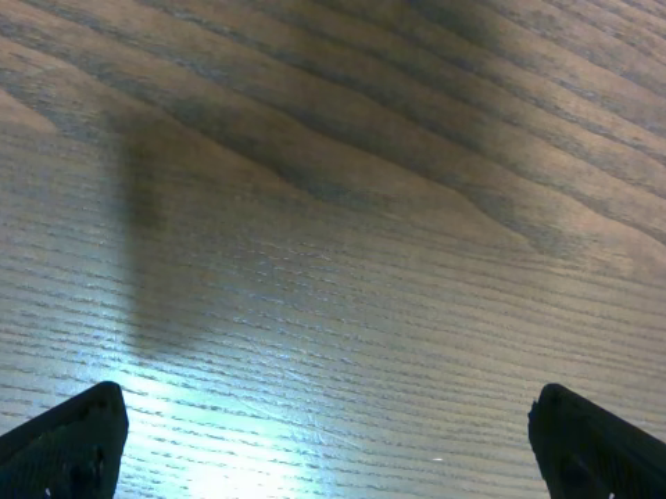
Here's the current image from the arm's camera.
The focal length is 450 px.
1. If you measured from the camera, would pixel <361, 365> or pixel <42, 125> be closer?
pixel <42, 125>
2. what is distance of pixel <268, 241> to the camera
Report lengths in millimetres.
147 mm
3. For this image, is pixel <181, 427> less than 300 mm away from the camera?
yep
